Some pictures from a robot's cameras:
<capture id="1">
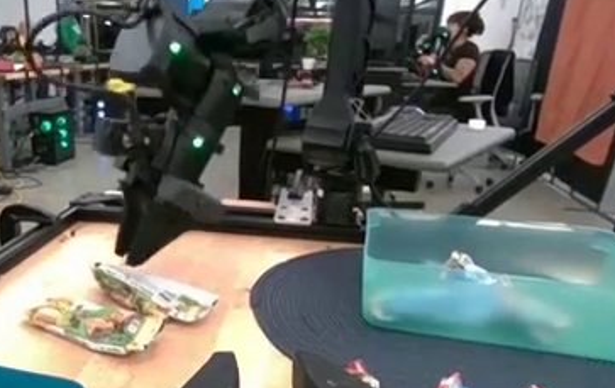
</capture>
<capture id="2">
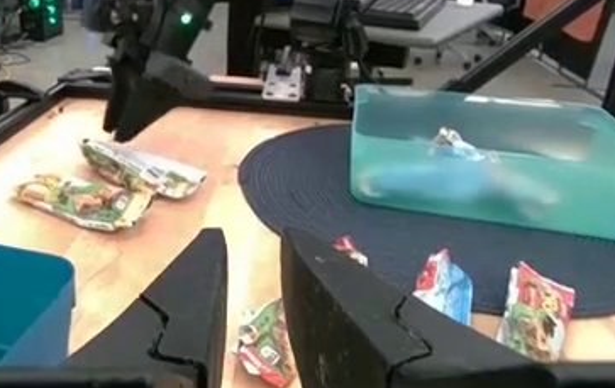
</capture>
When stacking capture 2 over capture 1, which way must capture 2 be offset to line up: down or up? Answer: down
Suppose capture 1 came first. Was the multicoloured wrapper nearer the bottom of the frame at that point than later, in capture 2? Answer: yes
